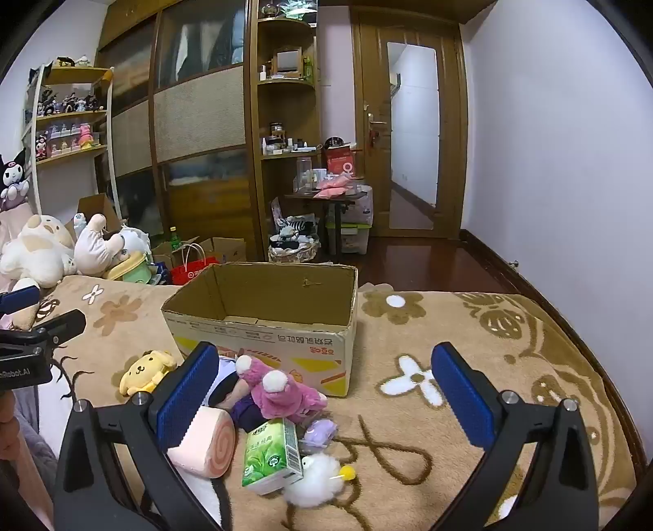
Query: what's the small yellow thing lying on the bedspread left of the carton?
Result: It's a yellow plush toy.
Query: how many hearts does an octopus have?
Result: An octopus has three hearts.
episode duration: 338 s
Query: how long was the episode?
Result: The episode lasted 338 s.
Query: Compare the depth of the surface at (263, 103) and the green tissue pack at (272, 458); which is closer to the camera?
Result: the green tissue pack at (272, 458)
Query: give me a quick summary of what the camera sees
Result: A bedroom seen past blue-padded gripper jaws, with an open cardboard box, plush toys and small items on a beige floral bedspread, and shelves, a wardrobe and a mirrored door behind.
